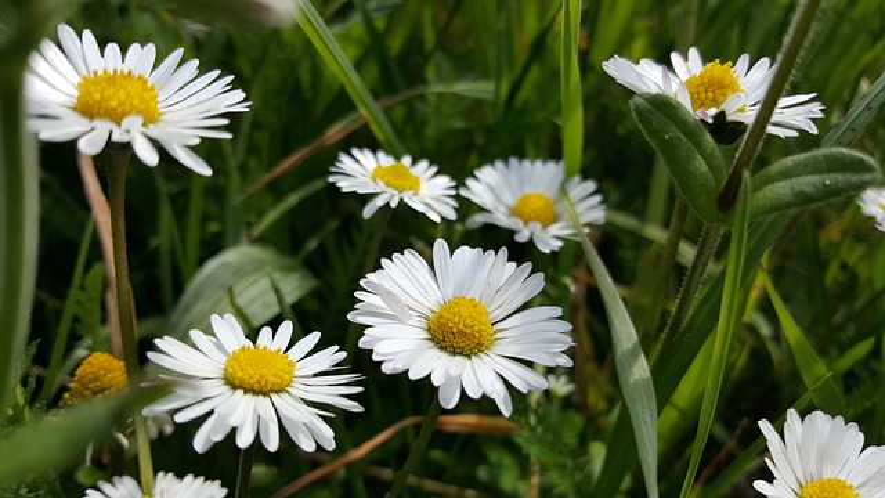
- approx. length of the daisy flower at column 461, row 323: 0.9 inches.
- the green leaf at column 242, row 284 measured width: 0.4 inches.
